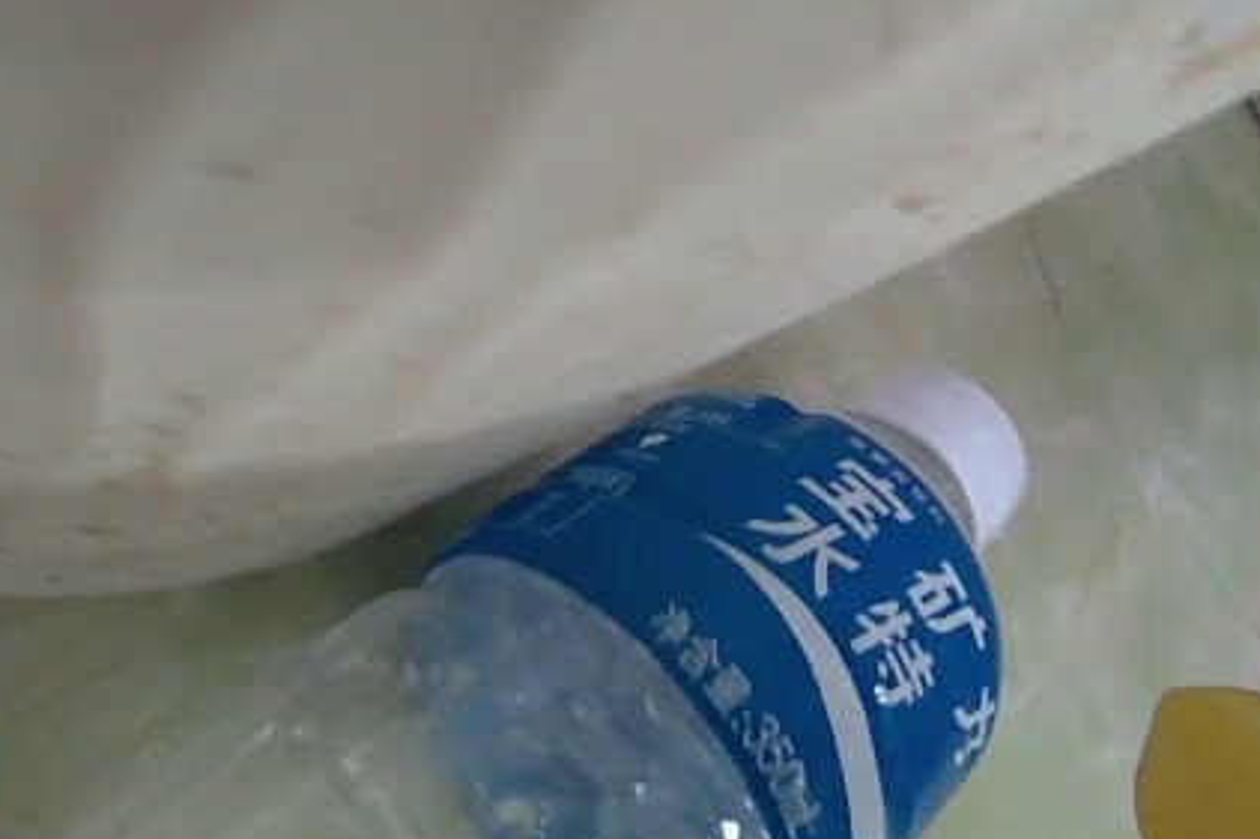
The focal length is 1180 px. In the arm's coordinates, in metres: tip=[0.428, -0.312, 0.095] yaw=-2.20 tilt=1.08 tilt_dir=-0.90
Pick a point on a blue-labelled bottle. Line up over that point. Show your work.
Blue-labelled bottle: pixel (604, 774)
Going straight down, the gripper lands at: (299, 776)
Offset right in the picture ~ 0.015 m
Offset up in the picture ~ -0.005 m
Picture right, in the arm's axes = (cos(yaw), sin(yaw)) = (cos(-2.20), sin(-2.20)) = (-0.589, -0.808)
Picture up, in the arm's axes = (-sin(yaw), cos(yaw)) = (0.808, -0.589)
Move = offset right * picture right + offset up * picture up = 0.015 * (-0.589, -0.808) + (-0.005) * (0.808, -0.589) = (-0.013, -0.009) m
Target = tip + move = (0.428, -0.312) + (-0.013, -0.009) = (0.415, -0.321) m
Distance to move = sqrt((-0.013)**2 + (-0.009)**2) = 0.016 m
Lined up before moving (within 0.02 m)? 0.016 < 0.02, so yes
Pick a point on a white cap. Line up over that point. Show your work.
White cap: pixel (936, 407)
Going straight down, the gripper lands at: (299, 776)
Offset right in the picture ~ 0.081 m
Offset up in the picture ~ 0.054 m
Picture right, in the arm's axes = (cos(yaw), sin(yaw)) = (cos(-2.20), sin(-2.20)) = (-0.589, -0.808)
Picture up, in the arm's axes = (-sin(yaw), cos(yaw)) = (0.808, -0.589)
Move = offset right * picture right + offset up * picture up = 0.081 * (-0.589, -0.808) + 0.054 * (0.808, -0.589) = (-0.004, -0.097) m
Target = tip + move = (0.428, -0.312) + (-0.004, -0.097) = (0.424, -0.409) m
Distance to move = sqrt((-0.004)**2 + (-0.097)**2) = 0.097 m
Lined up before moving (within 0.02 m)? 0.097 >= 0.02, so no
